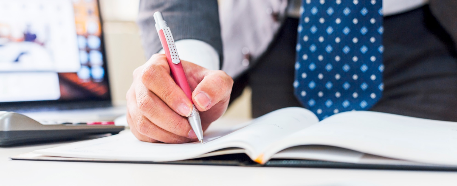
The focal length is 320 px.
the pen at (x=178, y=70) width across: 0.4 in
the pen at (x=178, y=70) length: 5.0 in
